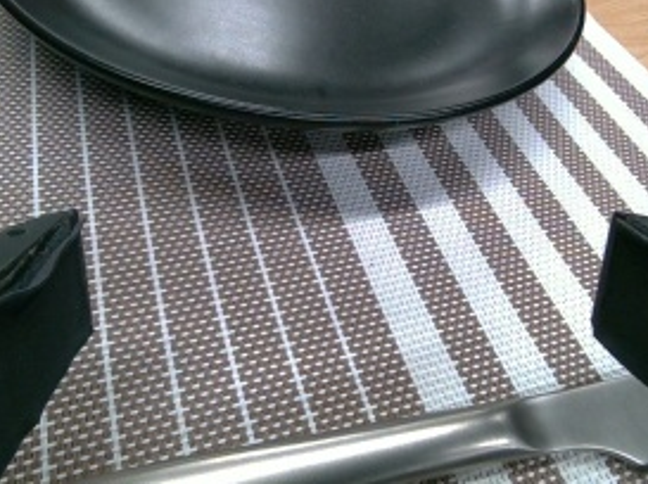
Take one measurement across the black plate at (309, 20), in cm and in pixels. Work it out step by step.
Physical span ≈ 16.9 cm
Edges: (20, 21), (582, 21)
Span in the image = 582 - 20 = 562 px
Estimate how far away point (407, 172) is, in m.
0.154
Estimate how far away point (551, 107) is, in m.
0.183
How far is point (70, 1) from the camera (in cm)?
16.5
